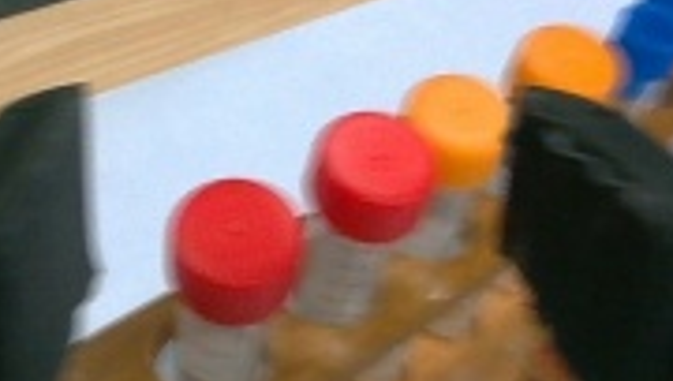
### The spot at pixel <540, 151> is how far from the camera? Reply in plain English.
Looking through the camera, the spot at pixel <540, 151> is about 3.6 inches away.

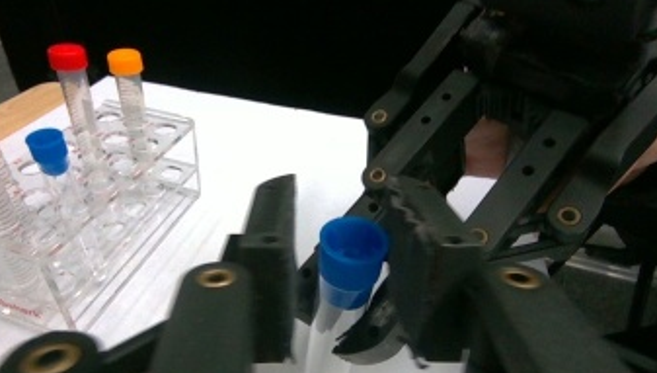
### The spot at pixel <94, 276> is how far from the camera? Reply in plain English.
Looking through the camera, the spot at pixel <94, 276> is about 10.3 inches away.

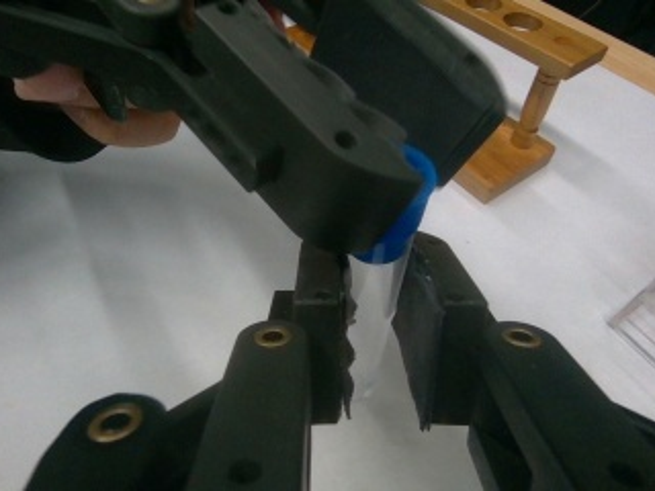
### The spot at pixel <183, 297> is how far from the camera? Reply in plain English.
Looking through the camera, the spot at pixel <183, 297> is about 9.4 inches away.

